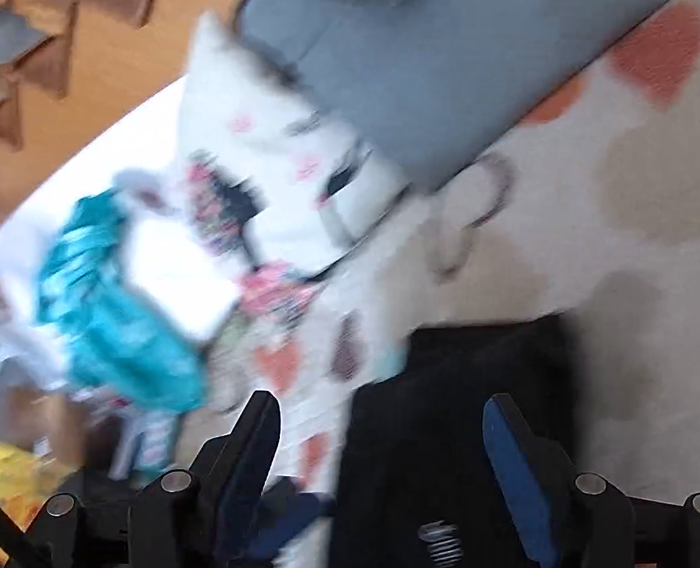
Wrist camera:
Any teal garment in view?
yes
